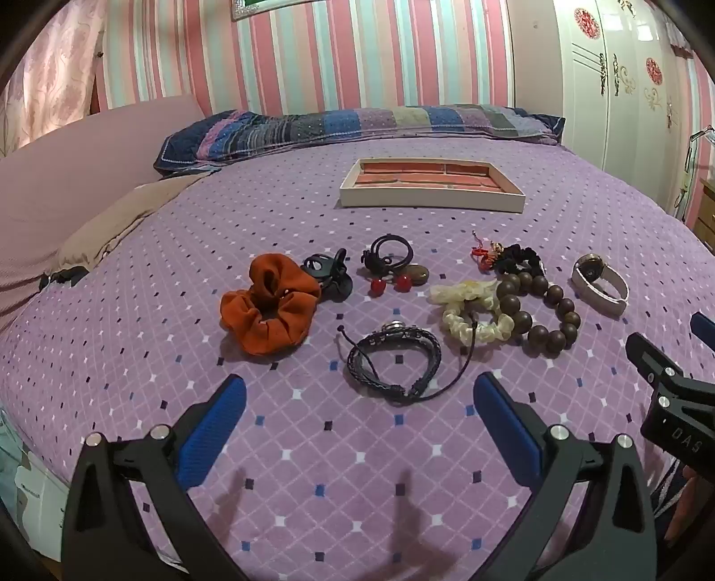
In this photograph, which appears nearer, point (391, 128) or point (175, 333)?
point (175, 333)

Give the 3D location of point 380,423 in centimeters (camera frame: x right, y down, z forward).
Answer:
(1.5, 9.3, 18.0)

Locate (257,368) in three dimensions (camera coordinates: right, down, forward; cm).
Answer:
(-8.7, 6.4, 22.0)

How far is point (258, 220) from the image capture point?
47.2 centimetres

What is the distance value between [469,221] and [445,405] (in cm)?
30.9

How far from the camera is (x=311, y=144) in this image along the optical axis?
1.109m

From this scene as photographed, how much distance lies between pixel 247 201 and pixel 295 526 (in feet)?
2.085

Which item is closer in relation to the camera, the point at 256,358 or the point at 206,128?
the point at 256,358

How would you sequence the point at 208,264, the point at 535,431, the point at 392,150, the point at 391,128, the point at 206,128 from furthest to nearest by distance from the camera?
the point at 206,128
the point at 391,128
the point at 392,150
the point at 208,264
the point at 535,431

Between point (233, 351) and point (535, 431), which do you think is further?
point (233, 351)

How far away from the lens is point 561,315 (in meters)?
0.221

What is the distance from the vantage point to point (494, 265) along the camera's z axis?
285 mm

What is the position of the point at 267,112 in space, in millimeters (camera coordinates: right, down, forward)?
(-634, -1260, 1545)

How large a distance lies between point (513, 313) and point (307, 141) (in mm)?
1198

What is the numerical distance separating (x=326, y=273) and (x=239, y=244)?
8.39 inches

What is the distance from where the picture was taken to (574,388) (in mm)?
167

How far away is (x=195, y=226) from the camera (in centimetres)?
50.6

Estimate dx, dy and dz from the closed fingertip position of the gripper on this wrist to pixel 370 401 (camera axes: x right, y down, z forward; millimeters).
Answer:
(9, 46, 64)

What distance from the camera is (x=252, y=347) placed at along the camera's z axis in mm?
218

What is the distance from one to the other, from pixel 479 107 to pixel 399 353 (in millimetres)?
1679

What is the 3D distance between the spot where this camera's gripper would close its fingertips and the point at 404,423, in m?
0.081

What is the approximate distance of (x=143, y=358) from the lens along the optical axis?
0.743ft

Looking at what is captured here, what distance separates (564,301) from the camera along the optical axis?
0.219m

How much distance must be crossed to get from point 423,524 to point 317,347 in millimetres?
165

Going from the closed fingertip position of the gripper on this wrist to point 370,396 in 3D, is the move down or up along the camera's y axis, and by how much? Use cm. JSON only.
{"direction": "down", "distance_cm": 4.3}

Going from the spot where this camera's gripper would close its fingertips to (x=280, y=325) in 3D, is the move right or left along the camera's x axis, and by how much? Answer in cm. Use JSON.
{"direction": "left", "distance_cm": 6.5}

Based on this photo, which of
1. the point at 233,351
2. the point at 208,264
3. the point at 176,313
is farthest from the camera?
the point at 208,264
